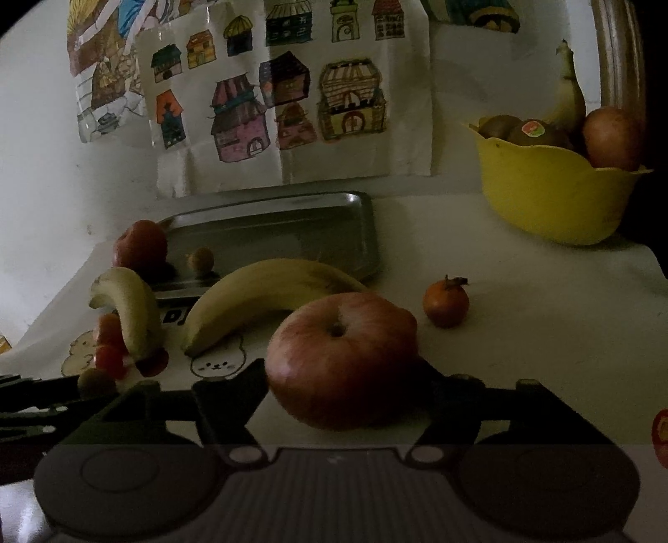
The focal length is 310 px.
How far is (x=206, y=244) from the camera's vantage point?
34.4cm

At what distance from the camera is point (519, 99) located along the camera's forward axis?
0.303 metres

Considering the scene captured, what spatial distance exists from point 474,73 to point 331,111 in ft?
0.635

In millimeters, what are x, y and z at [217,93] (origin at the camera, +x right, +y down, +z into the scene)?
(-151, -245, 313)

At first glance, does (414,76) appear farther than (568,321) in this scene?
Yes

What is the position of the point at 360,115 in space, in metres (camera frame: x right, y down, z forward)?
(0.028, -0.207, 0.330)

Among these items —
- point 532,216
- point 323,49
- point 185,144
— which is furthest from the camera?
point 185,144

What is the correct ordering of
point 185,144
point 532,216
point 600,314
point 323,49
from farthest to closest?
point 185,144, point 323,49, point 532,216, point 600,314

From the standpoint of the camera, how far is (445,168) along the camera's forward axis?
36.8 centimetres

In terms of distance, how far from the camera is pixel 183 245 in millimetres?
350

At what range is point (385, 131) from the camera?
13.49 inches

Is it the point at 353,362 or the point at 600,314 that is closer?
the point at 353,362

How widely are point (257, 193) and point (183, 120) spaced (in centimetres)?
15.0

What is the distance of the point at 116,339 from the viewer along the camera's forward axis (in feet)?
0.621

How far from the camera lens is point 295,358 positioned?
0.111 m

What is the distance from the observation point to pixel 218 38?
0.868 feet

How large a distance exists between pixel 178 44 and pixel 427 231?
392mm

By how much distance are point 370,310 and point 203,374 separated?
0.125 m

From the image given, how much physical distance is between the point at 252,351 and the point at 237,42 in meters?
0.353

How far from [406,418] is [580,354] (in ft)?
0.408

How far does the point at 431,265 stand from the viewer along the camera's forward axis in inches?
9.95

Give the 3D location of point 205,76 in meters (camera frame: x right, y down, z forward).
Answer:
(-0.167, -0.267, 0.298)
